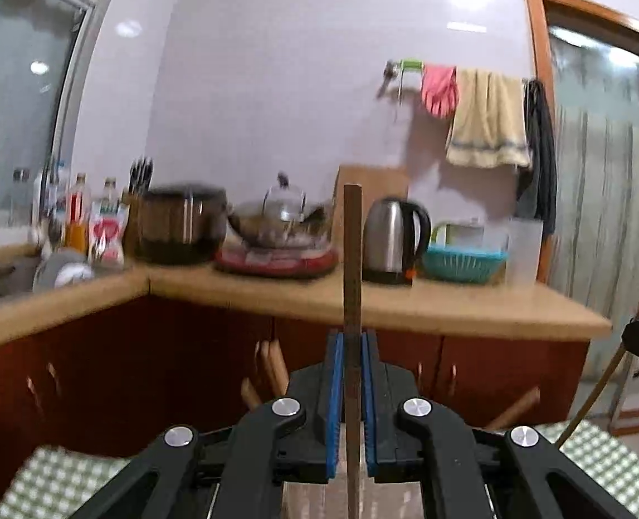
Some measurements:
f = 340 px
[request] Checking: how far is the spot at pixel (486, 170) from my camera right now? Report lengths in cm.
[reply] 109.7 cm
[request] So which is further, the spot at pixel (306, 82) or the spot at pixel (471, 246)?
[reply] the spot at pixel (306, 82)
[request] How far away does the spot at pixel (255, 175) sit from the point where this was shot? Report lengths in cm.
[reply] 130.3 cm
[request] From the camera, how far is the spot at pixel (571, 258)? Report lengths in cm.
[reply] 127.7 cm
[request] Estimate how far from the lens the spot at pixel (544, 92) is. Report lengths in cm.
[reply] 92.8 cm
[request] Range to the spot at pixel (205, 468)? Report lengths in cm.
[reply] 6.2 cm
